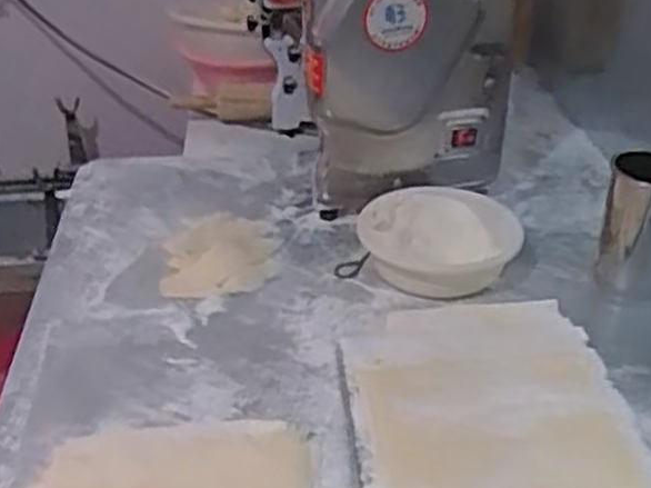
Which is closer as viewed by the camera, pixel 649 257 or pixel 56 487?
pixel 56 487

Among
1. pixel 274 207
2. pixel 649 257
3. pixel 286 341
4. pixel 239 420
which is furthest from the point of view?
pixel 274 207

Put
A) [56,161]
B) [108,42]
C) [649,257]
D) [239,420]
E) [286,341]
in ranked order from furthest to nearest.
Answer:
1. [56,161]
2. [108,42]
3. [649,257]
4. [286,341]
5. [239,420]

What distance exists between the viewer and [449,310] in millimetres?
1005

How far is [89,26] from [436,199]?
77.8 cm

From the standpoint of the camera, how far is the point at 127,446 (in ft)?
2.693

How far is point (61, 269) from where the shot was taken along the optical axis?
3.560 feet

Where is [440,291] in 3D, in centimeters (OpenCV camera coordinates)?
(13.3, 5.5, 101.5)

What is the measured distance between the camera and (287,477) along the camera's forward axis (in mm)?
786

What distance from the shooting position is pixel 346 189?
1.199m

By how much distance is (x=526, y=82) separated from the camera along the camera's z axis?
5.412 feet

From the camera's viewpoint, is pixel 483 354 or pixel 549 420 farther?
pixel 483 354

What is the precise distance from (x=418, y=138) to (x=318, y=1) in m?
0.266

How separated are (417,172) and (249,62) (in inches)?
15.90

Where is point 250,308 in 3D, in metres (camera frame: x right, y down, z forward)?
(-0.087, 0.075, 1.024)

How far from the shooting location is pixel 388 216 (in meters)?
1.073

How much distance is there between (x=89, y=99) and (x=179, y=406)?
3.519 feet

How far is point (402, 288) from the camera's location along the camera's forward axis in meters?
1.040

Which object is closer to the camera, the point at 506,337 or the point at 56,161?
the point at 506,337

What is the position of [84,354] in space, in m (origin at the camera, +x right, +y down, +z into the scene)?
(-0.258, 0.118, 0.950)

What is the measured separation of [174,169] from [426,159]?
1.248 ft

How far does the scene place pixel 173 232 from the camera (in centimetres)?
115.1

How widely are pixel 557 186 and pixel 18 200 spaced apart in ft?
3.522
